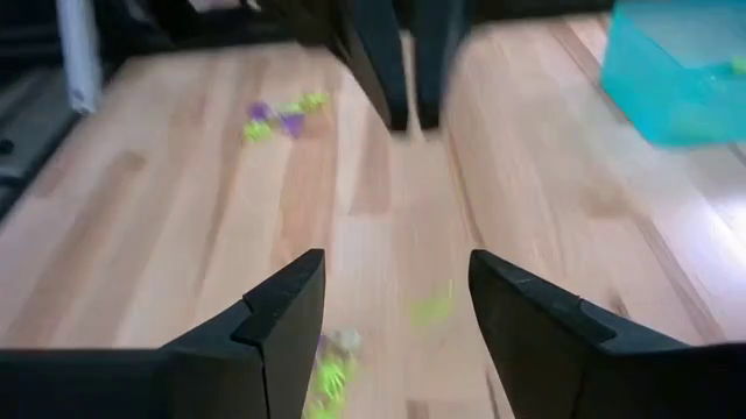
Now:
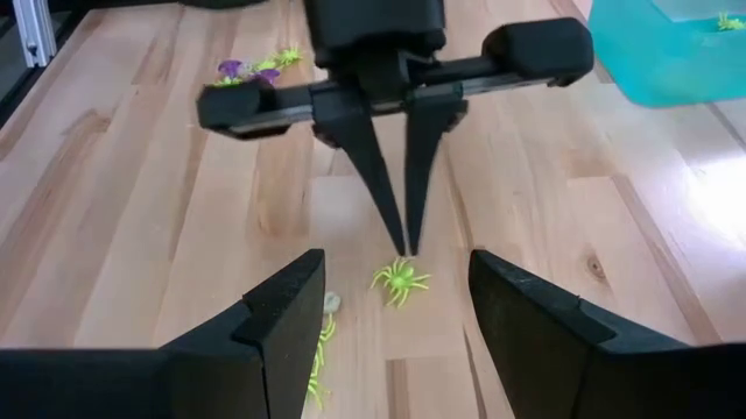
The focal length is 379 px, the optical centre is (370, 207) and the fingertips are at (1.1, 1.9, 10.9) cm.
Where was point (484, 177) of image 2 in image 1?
[504, 218]
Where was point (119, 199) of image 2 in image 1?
[151, 234]
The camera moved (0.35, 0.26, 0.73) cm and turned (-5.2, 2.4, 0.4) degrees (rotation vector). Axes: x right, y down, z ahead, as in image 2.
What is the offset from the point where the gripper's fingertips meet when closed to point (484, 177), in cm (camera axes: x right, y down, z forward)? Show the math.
In image 1: (504, 218)
Lens distortion: small
With the camera's turn undone = (504, 218) rotated by (5.2, -2.4, -0.4) degrees = (487, 183)
Shift in y = 183 - 177 = 6 px, too small to triangulate
Depth ≈ 26.4 cm
Right of the camera = (x - centre x) · depth / focal length = (484 - 370) · 26.4 / 379 = 7.9 cm
Down from the camera = (y - centre y) · depth / focal length = (177 - 207) · 26.4 / 379 = -2.1 cm
From the fingertips = (right, down, depth) - fingertips = (7.9, -2.1, 26.4) - (1.1, 1.9, 10.9) = (6.8, -4.0, 15.5) cm
Between the fingers? no
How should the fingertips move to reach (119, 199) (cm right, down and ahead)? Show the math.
In image 1: (151, 234)
Lens distortion: small, but the point shifts too little to triangulate reliably
Depth ≈ 27.1 cm
Right of the camera ≈ -18.2 cm
Down from the camera ≈ -0.5 cm
From the fingertips = (right, down, depth) - fingertips = (-18.2, -0.5, 27.1) - (1.1, 1.9, 10.9) = (-19.3, -2.4, 16.2) cm
Between the fingers? no
